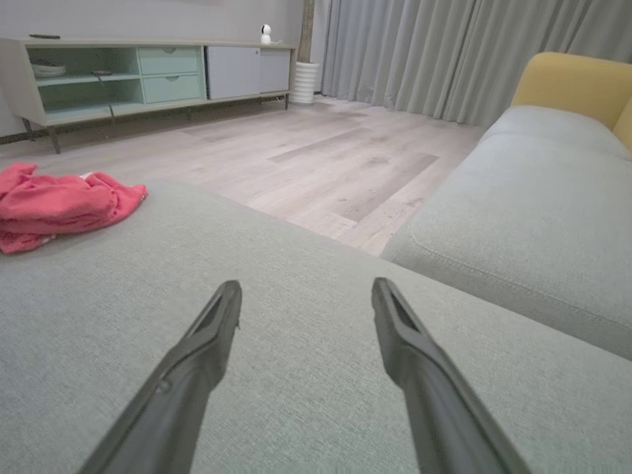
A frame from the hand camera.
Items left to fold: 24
8 feet — is the low TV cabinet at (143, 73) closer than that to the camera?
Yes
what depth is the garment at (38, 207) at
1.1 feet
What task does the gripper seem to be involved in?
Possibly picking up or tidying clothing
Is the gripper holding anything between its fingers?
No, it's empty
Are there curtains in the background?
Yes, long grey curtains hang at the back of the room.
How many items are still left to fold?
24 items
